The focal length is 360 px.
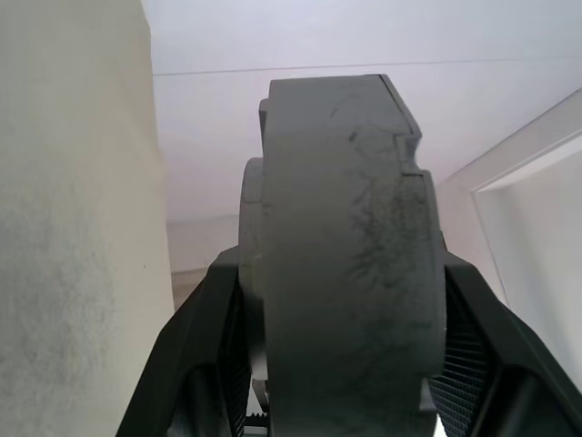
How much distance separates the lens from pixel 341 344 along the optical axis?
6.2 cm

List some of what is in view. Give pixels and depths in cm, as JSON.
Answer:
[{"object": "housing", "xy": [346, 272], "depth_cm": 6.3}]

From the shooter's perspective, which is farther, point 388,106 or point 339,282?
point 388,106

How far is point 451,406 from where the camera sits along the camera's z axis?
0.067 m

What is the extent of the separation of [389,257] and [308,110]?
4.1 centimetres

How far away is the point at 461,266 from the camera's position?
7.5cm

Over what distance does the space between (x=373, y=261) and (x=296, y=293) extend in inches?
0.58

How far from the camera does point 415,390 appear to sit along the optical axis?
6.4cm

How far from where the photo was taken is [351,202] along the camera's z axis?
0.220 ft

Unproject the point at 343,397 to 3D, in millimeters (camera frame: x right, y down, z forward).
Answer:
(9, 31, 63)

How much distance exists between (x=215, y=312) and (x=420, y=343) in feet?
0.122

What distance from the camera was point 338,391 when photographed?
0.063 meters

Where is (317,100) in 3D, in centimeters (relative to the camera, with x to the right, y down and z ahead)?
(0.6, -2.9, 8.8)

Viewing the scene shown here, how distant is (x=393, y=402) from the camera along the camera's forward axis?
0.064 m

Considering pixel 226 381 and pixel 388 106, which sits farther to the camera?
pixel 388 106

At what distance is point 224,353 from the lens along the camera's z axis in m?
0.061
